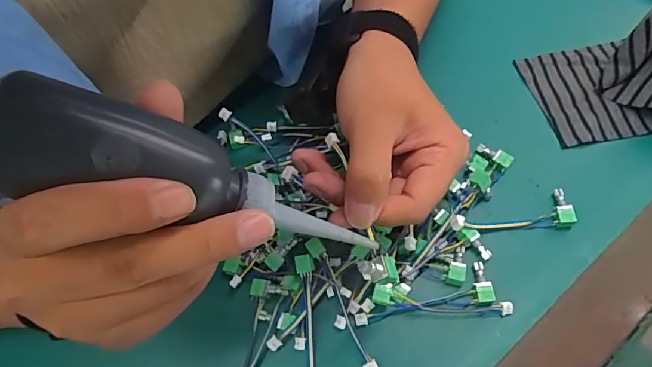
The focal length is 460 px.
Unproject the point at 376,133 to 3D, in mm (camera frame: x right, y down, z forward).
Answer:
(27, -27, 243)

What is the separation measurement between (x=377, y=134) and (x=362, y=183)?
27 millimetres

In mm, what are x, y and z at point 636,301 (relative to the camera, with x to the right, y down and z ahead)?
(213, 81, 311)

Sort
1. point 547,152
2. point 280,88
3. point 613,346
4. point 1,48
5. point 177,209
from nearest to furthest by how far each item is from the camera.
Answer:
point 177,209 → point 1,48 → point 613,346 → point 547,152 → point 280,88

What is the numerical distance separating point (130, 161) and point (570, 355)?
0.29m

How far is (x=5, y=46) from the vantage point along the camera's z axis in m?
0.23

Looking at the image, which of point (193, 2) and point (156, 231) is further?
point (193, 2)

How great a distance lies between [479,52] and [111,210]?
0.40 m

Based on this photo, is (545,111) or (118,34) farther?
(545,111)

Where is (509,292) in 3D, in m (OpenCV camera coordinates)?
(0.125, 0.074, 0.310)

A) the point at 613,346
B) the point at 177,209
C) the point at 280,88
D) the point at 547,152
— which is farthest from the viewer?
the point at 280,88

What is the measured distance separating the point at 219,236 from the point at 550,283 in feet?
0.81

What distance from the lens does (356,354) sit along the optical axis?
0.30 metres

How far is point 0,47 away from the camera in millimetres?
224

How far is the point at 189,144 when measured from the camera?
0.18 meters

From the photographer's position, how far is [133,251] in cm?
16.8

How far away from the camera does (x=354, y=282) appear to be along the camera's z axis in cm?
31.6

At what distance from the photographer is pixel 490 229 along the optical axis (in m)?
0.33

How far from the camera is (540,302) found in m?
0.31

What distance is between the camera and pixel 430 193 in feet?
0.83

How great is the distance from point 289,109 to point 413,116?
11.6 centimetres

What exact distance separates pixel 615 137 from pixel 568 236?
10.0 centimetres

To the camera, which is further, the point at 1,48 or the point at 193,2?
the point at 193,2
